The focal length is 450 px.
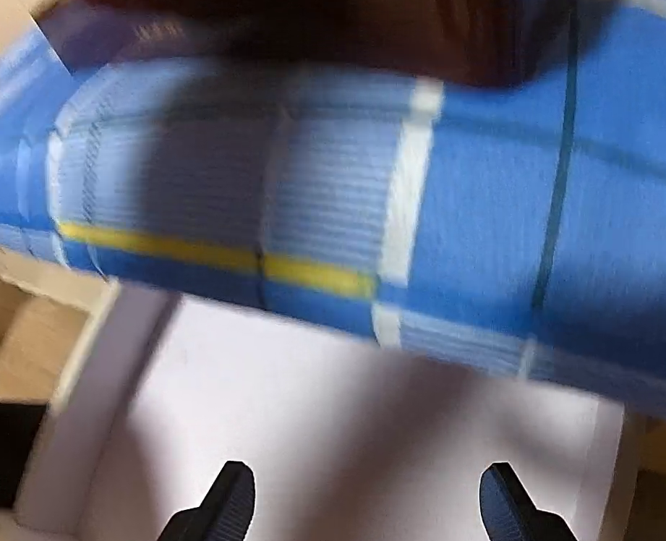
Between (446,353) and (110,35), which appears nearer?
(446,353)

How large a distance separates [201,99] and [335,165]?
5.5 centimetres

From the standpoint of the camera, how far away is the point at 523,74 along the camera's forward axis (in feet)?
0.31

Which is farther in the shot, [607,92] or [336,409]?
[336,409]

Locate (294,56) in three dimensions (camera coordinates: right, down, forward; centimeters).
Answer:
(-1.2, -6.5, 12.2)

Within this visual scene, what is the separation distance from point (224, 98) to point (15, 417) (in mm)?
372

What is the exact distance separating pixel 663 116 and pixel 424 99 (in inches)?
2.30

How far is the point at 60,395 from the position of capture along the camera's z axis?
0.31 m

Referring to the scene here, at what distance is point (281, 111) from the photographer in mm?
116

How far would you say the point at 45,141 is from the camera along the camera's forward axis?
0.17 metres

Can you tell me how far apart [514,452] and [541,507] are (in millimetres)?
44

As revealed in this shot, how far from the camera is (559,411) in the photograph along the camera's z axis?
27.1 centimetres

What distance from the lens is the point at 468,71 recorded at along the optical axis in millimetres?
98

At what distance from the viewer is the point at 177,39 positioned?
0.463 feet

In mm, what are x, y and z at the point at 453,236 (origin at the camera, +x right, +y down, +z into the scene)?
(27, -8, 97)

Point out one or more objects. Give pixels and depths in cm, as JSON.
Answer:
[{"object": "open white drawer", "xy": [369, 497], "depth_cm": 27.4}, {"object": "overhanging cloth", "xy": [659, 208], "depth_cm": 7.8}]

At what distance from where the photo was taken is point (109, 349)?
355mm
